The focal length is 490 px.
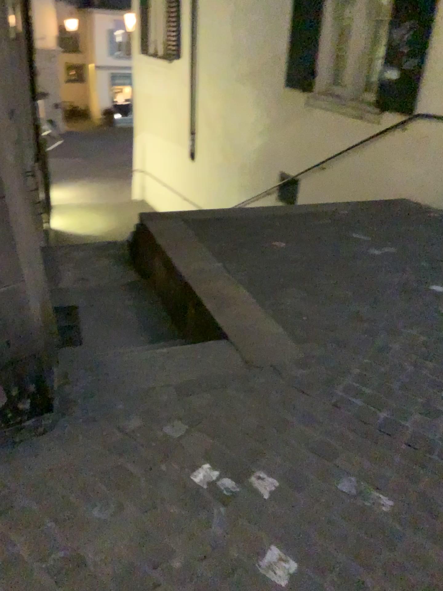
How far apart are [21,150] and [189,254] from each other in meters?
1.83

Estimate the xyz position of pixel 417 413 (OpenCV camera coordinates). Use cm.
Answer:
(84, 53, 208)

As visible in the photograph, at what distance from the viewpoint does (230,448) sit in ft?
6.06

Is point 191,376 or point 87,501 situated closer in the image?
point 87,501

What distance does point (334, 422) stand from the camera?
2.01 metres

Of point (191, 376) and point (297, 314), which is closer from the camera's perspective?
point (191, 376)

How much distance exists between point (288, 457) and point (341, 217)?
3.28 metres

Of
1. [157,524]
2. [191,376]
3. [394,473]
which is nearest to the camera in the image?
[157,524]

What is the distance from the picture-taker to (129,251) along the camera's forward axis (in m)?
4.83

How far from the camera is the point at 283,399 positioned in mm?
2137

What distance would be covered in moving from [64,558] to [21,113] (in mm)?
1693

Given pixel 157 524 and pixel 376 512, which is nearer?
pixel 157 524

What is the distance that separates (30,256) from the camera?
1.77 metres

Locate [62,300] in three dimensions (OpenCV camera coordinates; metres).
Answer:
(-1.26, 0.09, 3.90)

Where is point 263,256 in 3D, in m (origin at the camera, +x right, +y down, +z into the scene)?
(0.32, -0.24, 3.66)

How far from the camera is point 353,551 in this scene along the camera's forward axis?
4.81 feet

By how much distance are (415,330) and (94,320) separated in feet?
7.32

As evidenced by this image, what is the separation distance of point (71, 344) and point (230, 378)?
1032 millimetres

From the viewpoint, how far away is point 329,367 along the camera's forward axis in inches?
93.5

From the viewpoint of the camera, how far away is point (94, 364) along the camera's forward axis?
2334 mm

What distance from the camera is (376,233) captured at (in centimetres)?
425

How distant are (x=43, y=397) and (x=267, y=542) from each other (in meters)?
1.02

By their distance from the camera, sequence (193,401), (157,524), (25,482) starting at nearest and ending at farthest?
(157,524) → (25,482) → (193,401)
